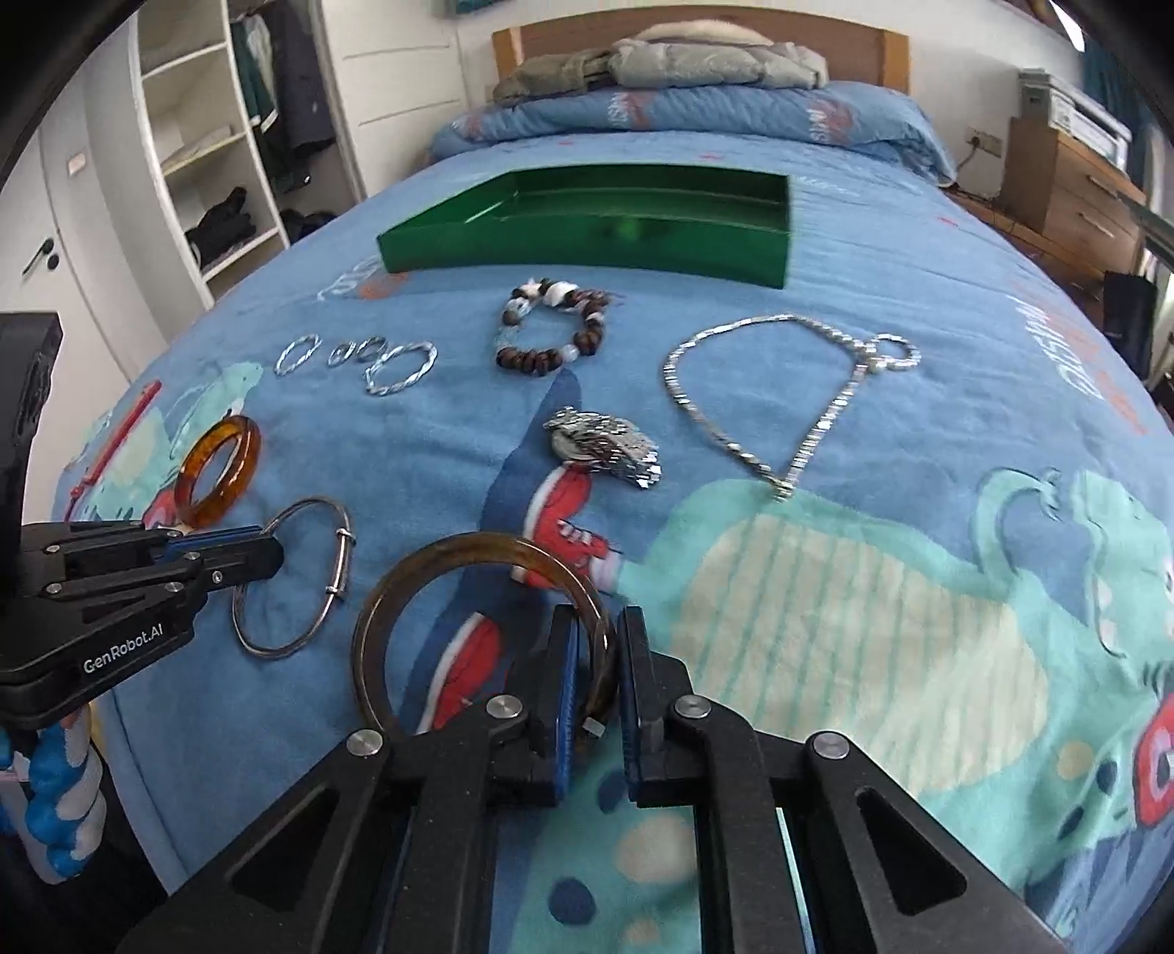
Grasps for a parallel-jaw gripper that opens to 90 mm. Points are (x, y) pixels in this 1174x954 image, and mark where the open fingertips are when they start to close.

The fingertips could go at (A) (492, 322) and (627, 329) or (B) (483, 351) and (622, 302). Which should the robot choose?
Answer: A

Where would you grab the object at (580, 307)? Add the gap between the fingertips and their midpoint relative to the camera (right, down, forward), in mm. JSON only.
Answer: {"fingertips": [[489, 327], [625, 325]], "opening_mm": 70, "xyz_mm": [-21, -84, 203]}

